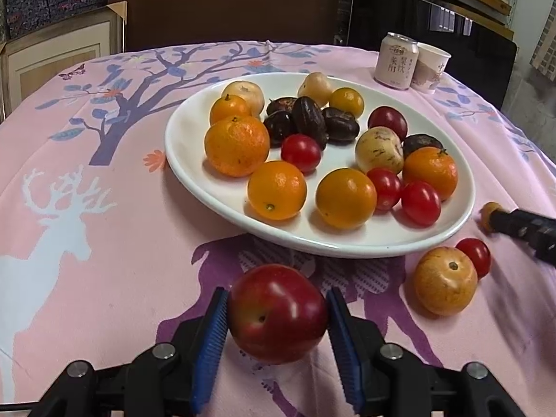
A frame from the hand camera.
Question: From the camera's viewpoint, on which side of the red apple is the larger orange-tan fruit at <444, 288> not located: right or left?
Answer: left

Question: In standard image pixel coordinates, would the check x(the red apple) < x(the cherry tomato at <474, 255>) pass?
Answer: yes

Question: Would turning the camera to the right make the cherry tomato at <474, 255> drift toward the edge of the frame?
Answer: no

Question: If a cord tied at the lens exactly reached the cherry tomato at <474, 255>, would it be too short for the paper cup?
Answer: yes

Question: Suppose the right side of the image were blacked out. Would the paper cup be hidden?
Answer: yes

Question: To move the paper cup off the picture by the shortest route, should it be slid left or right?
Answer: right

